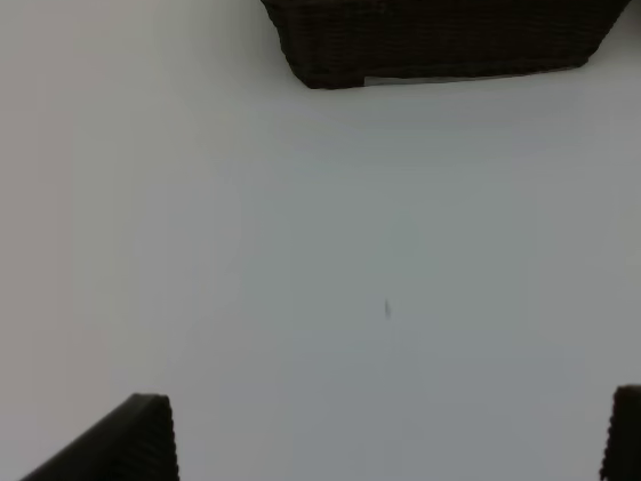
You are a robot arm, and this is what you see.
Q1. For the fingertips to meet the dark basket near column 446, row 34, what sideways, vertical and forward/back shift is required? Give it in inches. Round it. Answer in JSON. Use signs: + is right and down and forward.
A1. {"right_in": 2, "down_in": -1, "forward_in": 16}

